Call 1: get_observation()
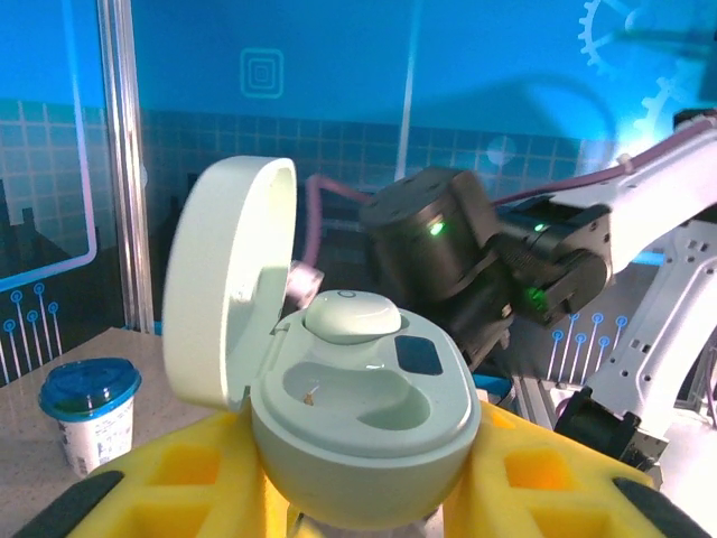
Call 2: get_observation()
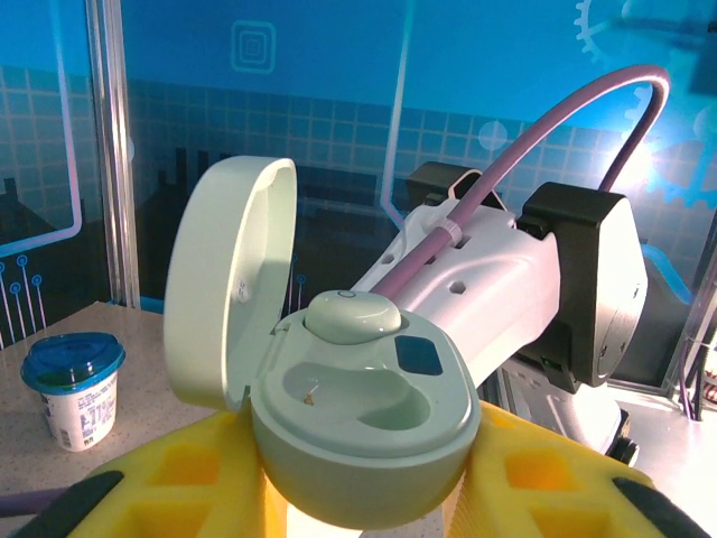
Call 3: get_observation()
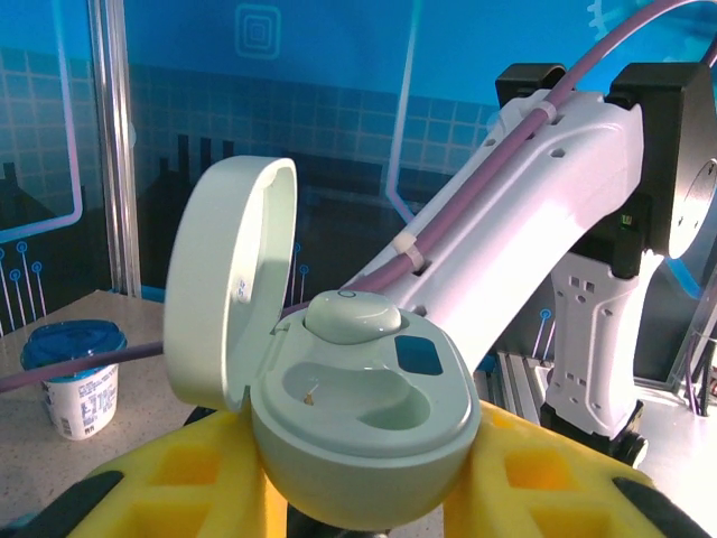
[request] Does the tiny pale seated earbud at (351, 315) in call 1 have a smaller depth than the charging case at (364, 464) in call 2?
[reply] nope
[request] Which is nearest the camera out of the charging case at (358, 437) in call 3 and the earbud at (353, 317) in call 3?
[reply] the charging case
